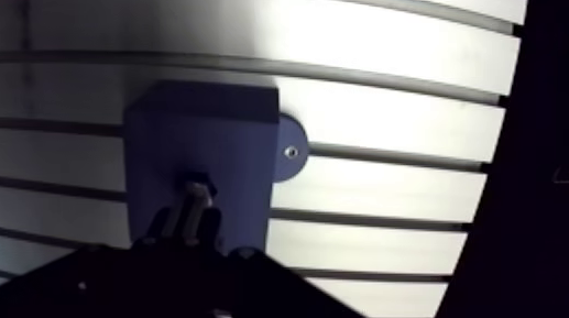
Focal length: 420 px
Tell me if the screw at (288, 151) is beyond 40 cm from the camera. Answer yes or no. no
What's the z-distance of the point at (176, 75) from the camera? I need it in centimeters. approx. 25.1 cm
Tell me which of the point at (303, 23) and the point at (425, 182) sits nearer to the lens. the point at (303, 23)
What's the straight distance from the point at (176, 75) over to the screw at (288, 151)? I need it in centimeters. approx. 8.4 cm
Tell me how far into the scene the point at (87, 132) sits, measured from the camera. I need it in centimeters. approx. 26.7 cm
